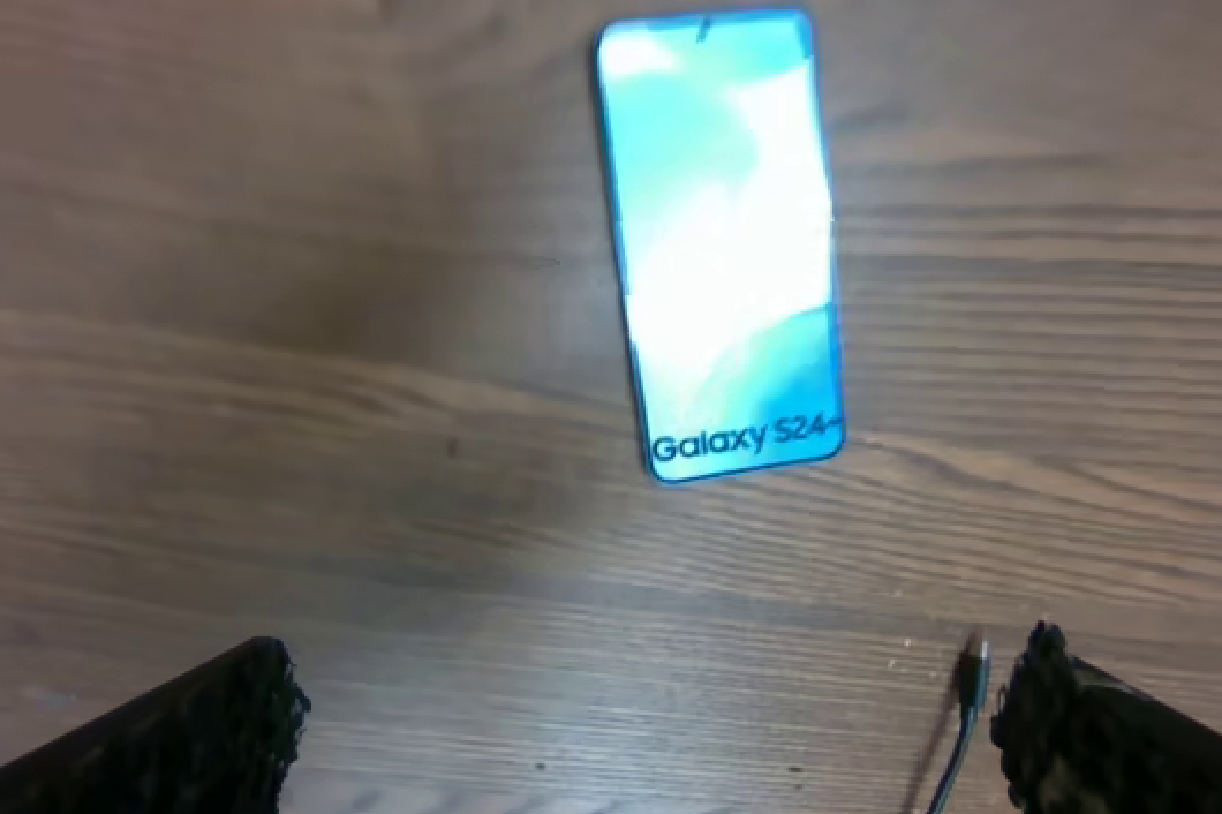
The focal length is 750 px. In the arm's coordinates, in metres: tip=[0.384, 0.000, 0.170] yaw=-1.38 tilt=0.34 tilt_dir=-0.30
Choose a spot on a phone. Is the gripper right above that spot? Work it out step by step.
Phone: at (720, 243)
Where the gripper would land: (578, 432)
Gap right in the picture: about 0.048 m
Gap up in the picture: about 0.067 m
Picture right, in the arm's axes = (cos(yaw), sin(yaw)) = (cos(-1.38), sin(-1.38)) = (0.190, -0.982)
Picture up, in the arm's axes = (-sin(yaw), cos(yaw)) = (0.982, 0.190)
Move = gap right * picture right + gap up * picture up = 0.048 * (0.190, -0.982) + 0.067 * (0.982, 0.190) = (0.075, -0.034) m
Target = tip + move = (0.384, 0.000) + (0.075, -0.034) = (0.459, -0.034) m
Distance to move = sqrt(0.075^2 + (-0.034)^2) = 0.082 m
Lined up (within 0.02 m)? 0.082 >= 0.02, so no
